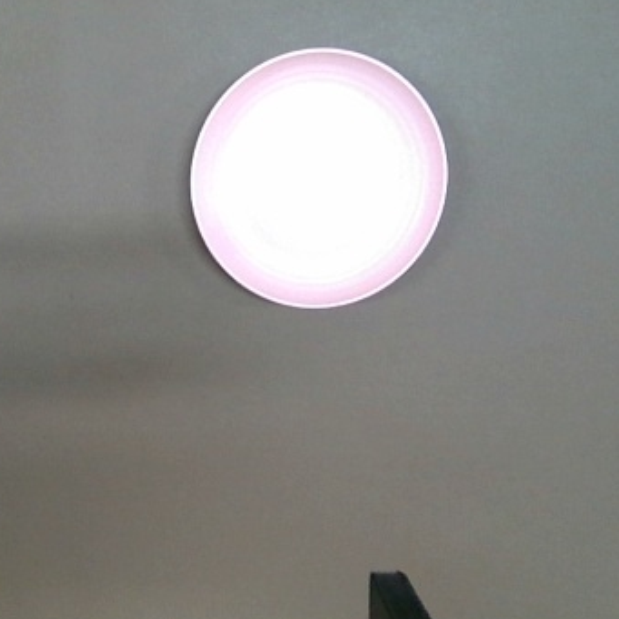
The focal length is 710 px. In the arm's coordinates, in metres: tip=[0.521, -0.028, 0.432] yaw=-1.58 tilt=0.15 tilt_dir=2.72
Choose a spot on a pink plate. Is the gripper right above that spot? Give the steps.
Pink plate: at (320, 158)
Spot straight below the gripper: (222, 270)
Gap right in the picture ≈ 0.078 m
Gap up in the picture ≈ 0.091 m
Picture right, in the arm's axes = (cos(yaw), sin(yaw)) = (cos(-1.58), sin(-1.58)) = (-0.009, -1.000)
Picture up, in the arm's axes = (-sin(yaw), cos(yaw)) = (1.000, -0.009)
Move = gap right · picture right + gap up · picture up = 0.078 · (-0.009, -1.000) + 0.091 · (1.000, -0.009) = (0.090, -0.079) m
New position = tip + move = (0.521, -0.028) + (0.090, -0.079) = (0.611, -0.107) m
Length of the move = √(0.090² + (-0.079)²) = 0.120 m
Lined up (within 0.02 m)? 0.120 ≥ 0.02, so no
